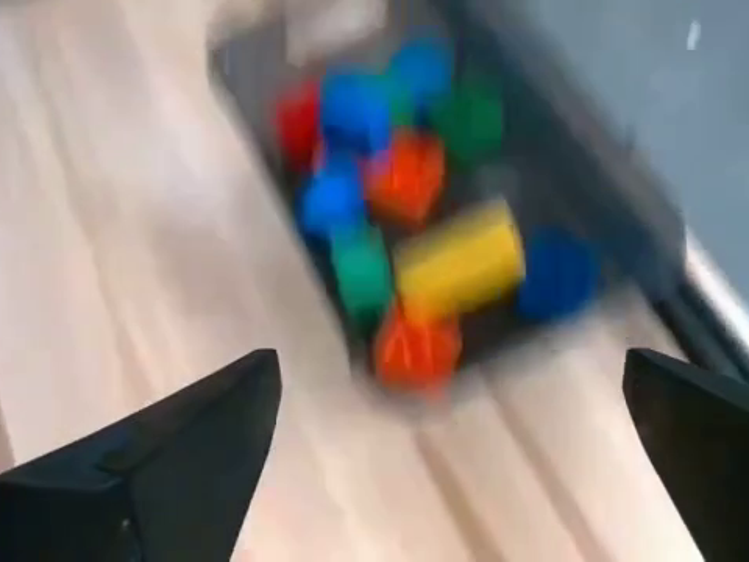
1. Measuring the small blue block @ (x=559, y=286)'s sideways offset from the gripper along the camera's left-to-right axis, is it positive or negative?
positive
2. In a horizontally flipped copy of this image, which side of the small square green block @ (x=361, y=263) would the small blue block @ (x=559, y=286) be on, left or right?
left
